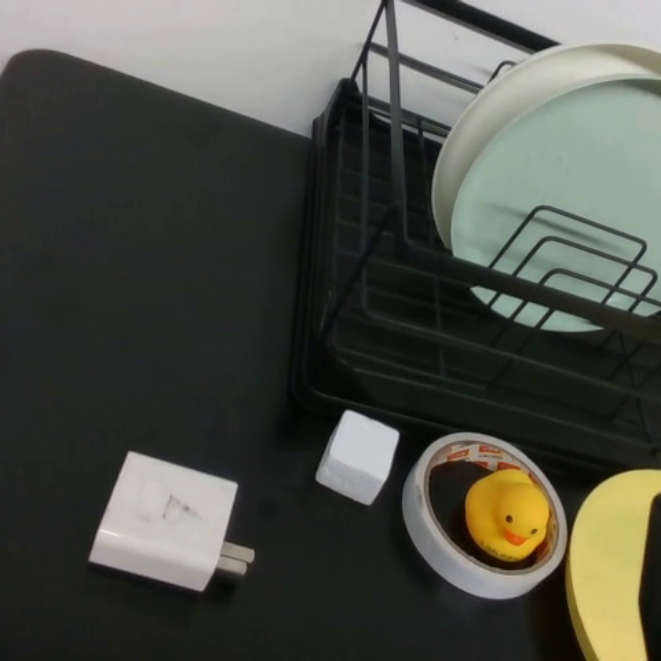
Q1. Does a leftward nudge carry the duck toward the centre or away from the centre of the image?
A1. toward the centre

Q2. Does the duck lie within pixel columns 0 to width / 2?
A2. no

Q3. Does the yellow plate @ (606, 557) come before or after the image centre in a left-to-right scan?
A3. after

